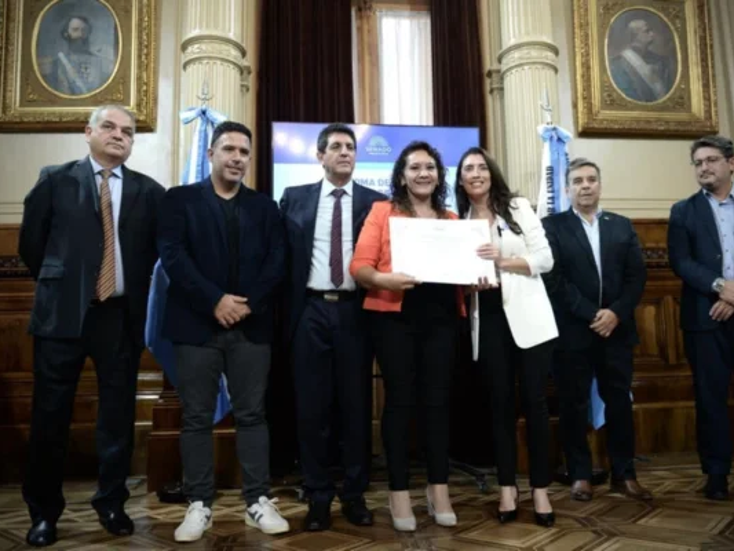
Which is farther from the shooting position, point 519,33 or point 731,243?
point 519,33

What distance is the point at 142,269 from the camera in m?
2.21

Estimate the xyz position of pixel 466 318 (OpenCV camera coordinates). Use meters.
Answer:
(0.40, 0.17, 2.38)

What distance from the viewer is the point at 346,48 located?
4.72 metres

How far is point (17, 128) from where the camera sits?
14.3 ft

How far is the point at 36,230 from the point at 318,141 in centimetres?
106

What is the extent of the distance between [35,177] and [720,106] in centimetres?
538

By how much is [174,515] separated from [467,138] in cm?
310

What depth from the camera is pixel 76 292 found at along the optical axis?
6.82ft

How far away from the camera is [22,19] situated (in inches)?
174

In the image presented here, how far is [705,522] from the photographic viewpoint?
209 centimetres

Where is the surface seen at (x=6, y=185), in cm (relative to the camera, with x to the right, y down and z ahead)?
(-259, -65, 435)

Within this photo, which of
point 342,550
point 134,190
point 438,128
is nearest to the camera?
point 342,550

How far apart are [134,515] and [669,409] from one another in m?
3.10

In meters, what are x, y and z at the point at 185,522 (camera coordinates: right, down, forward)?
(-0.61, 0.83, 2.03)

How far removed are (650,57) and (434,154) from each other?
3597 mm

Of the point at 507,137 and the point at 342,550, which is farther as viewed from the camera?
the point at 507,137

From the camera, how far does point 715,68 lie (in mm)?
4931

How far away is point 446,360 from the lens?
2.10 metres

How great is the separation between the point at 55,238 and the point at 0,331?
2000mm

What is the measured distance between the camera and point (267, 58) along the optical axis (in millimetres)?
4627

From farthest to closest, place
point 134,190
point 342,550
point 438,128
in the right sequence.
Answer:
point 438,128 → point 134,190 → point 342,550

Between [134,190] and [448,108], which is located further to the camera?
[448,108]
